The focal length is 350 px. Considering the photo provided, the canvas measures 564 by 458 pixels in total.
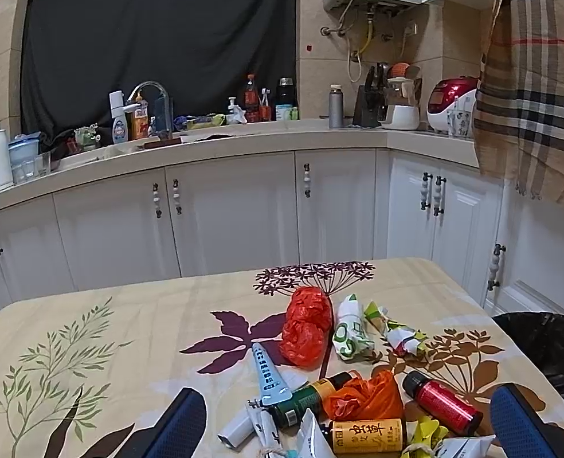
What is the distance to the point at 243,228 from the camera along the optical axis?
1.228 metres

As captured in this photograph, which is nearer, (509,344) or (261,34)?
(509,344)

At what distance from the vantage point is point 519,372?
0.815 feet

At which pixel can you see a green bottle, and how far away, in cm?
(305, 400), 23.7 cm

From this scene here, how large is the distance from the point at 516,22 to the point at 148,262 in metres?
1.268

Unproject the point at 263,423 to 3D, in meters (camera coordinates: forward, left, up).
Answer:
(0.222, 0.018, -0.135)

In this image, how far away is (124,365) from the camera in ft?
1.059

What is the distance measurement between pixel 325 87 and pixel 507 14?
1.180m

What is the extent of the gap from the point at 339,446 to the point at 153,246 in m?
1.100

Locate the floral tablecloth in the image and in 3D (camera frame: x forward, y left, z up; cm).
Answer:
(73, 366), at (32.4, 24.3, -13.7)

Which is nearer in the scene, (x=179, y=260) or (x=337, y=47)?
(x=179, y=260)

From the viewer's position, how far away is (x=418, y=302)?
1.272ft

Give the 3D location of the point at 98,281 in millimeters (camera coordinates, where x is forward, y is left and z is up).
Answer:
(1167, 685, -158)

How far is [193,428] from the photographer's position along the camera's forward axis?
95 millimetres

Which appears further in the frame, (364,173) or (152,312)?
(364,173)

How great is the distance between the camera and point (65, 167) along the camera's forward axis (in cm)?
149.4

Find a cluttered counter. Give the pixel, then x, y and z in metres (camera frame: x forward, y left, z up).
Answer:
(204, 137), at (1.190, 0.275, 0.325)

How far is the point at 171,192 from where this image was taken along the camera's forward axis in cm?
114.2

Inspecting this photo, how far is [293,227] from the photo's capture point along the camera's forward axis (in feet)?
4.138

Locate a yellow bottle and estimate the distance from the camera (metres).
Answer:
(367,436), 0.197 metres

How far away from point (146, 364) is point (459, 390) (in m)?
0.303

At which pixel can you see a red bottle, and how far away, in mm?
[442, 402], 214 mm
